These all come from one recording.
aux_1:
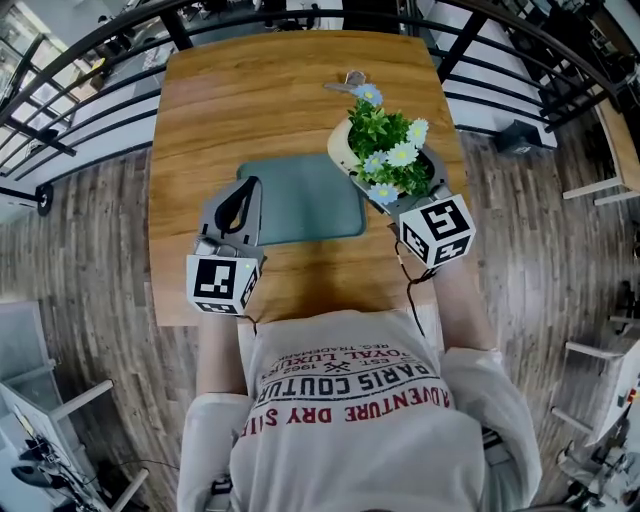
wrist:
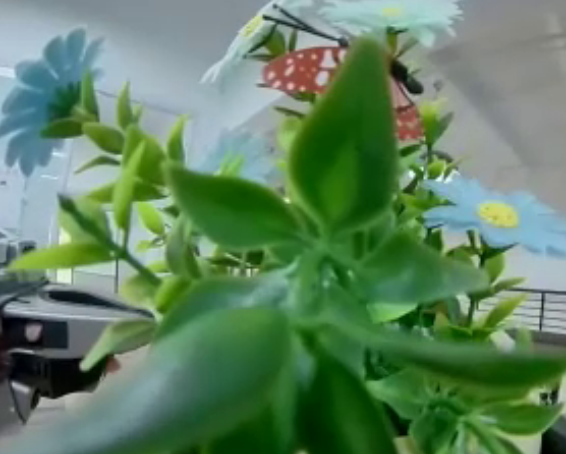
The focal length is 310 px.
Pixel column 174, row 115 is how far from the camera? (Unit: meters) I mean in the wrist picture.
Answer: 2.72
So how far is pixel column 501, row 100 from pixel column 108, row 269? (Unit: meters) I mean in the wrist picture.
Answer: 6.05
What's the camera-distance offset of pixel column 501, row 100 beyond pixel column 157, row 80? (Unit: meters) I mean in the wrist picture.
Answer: 0.78
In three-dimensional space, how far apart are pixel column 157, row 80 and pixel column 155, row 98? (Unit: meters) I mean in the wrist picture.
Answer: 0.17
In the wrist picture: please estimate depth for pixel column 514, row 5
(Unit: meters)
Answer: 0.81
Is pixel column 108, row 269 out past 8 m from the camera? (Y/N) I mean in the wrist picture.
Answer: N.
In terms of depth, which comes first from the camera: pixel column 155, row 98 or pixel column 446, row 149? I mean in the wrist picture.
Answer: pixel column 155, row 98
